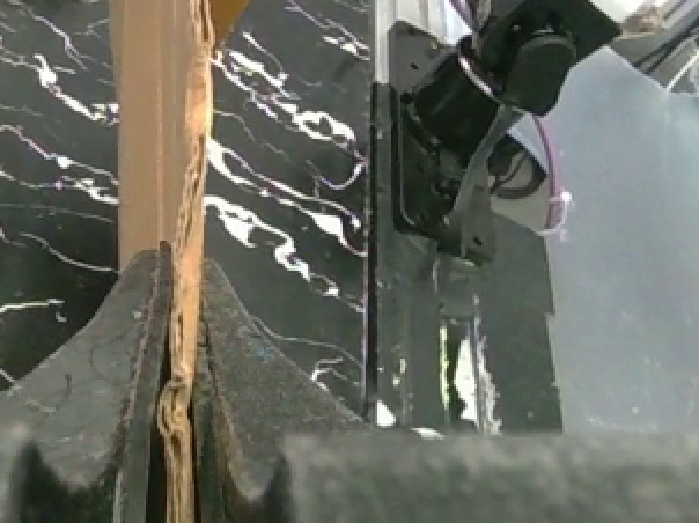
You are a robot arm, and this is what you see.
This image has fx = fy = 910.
1. At what distance from the camera does the point at [440, 188] appear, in m?
about 0.575 metres
2. Farther one, the point at [8, 17] or the point at [484, 153]?
the point at [484, 153]
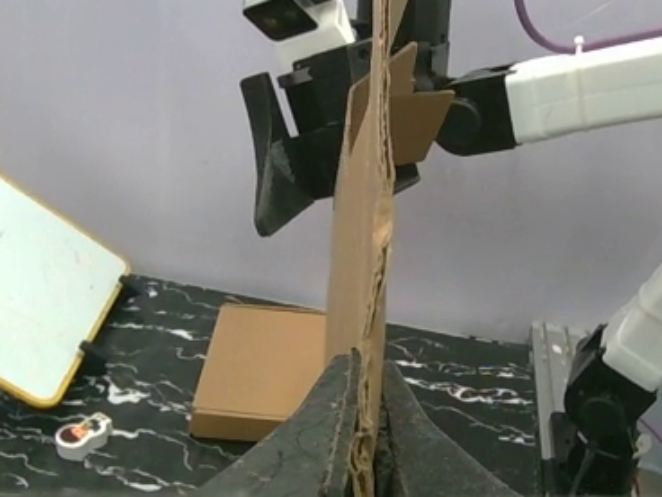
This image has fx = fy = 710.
3. At what distance from the camera does the point at [168, 164] appear, in m?
about 0.923 metres
4. Farther one, the point at [161, 472] or the point at [592, 4]?
the point at [592, 4]
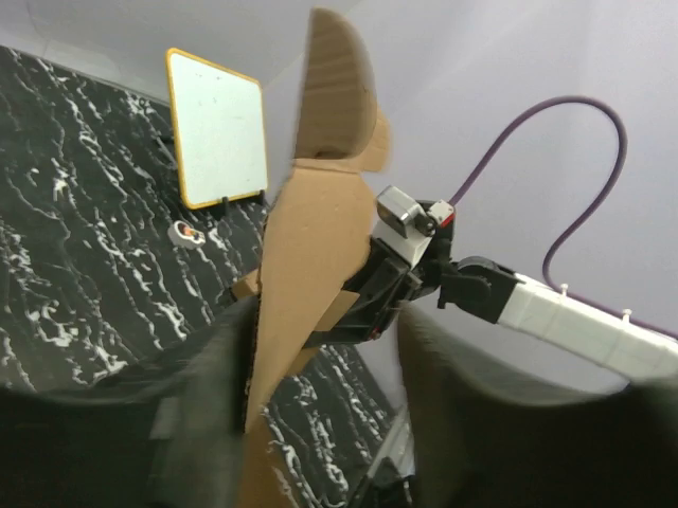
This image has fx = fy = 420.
5. At what distance from the camera does the point at [578, 323] appear, in m?
about 0.444 metres
6. Farther one, the point at [497, 250] or the point at [660, 430]?
the point at [497, 250]
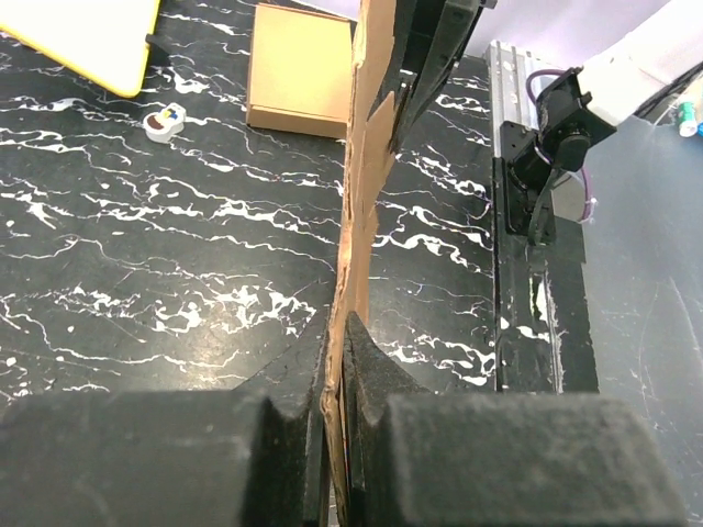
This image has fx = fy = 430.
7. At what distance from the camera does the point at [405, 334] appear, in m?
about 0.451 metres
8. Farther one, the point at [230, 92] or the point at [114, 307]?
the point at [230, 92]
